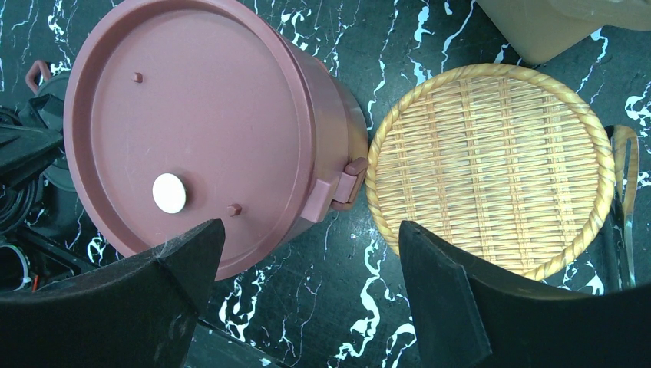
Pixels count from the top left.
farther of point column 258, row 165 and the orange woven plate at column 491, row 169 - The orange woven plate at column 491, row 169.
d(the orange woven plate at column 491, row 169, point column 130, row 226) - 0.260 m.
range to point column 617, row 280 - 0.254 m.
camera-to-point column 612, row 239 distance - 0.251 m.
